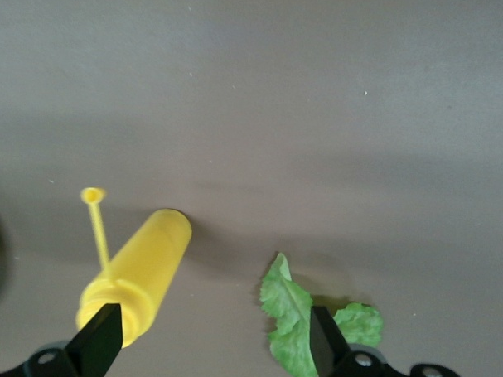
Input: Suppose the leaf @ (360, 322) gets nudged to the left in the picture; would it end up more centred? Format: JSON
Output: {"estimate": "yes"}
Input: A vertical partition drawn in the image halfway between the leaf and the yellow squeeze bottle @ (135, 281) splits the picture in two. Which part holds the leaf: right or left? Format: JSON
Output: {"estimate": "right"}
Input: If a depth cutoff kept only the closer of the yellow squeeze bottle @ (135, 281) and the leaf, would the yellow squeeze bottle @ (135, 281) be kept? Format: JSON
Output: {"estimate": "yes"}
Input: In the camera image, if the gripper moves a little to the left, is it moving away from or toward the yellow squeeze bottle @ (135, 281)? Format: JSON
Output: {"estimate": "toward"}
